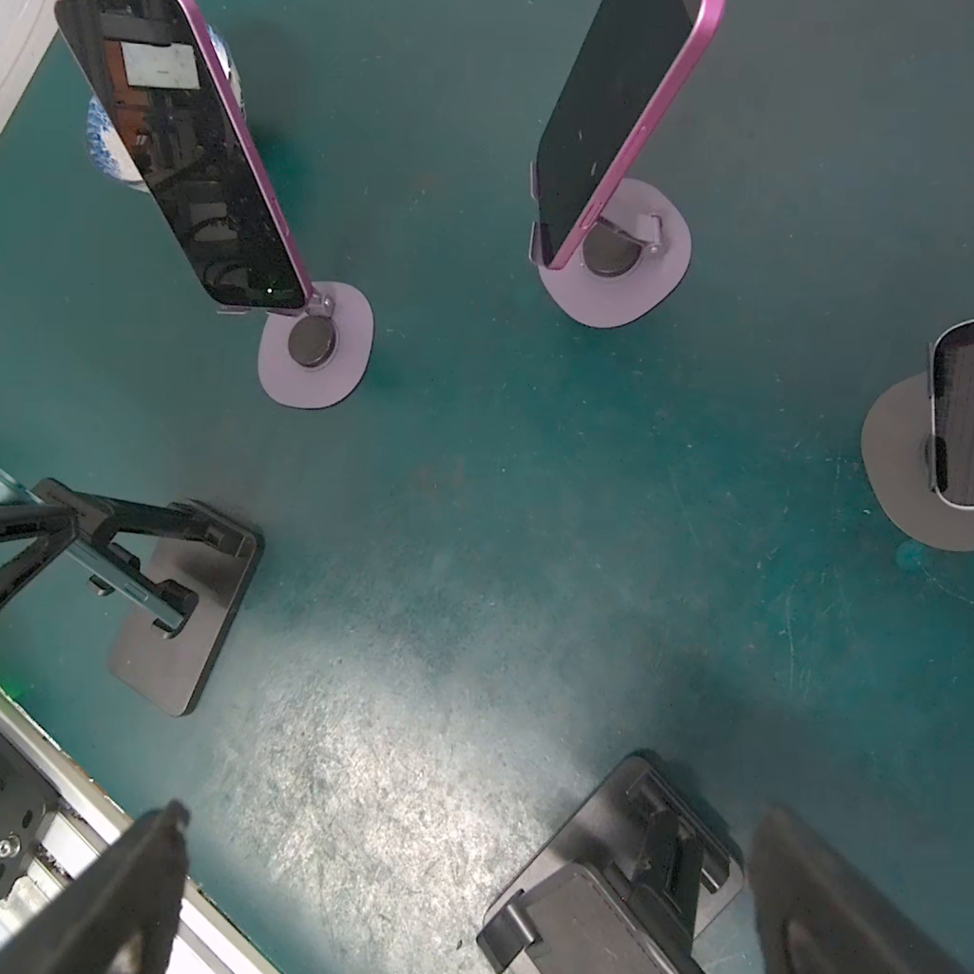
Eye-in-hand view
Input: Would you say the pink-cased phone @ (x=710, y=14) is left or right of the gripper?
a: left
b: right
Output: b
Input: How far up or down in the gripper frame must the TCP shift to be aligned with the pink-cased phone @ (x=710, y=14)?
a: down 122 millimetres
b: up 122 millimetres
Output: b
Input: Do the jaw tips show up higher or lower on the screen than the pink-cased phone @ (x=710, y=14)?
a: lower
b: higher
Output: a
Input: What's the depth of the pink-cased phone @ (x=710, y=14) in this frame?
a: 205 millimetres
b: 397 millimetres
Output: a
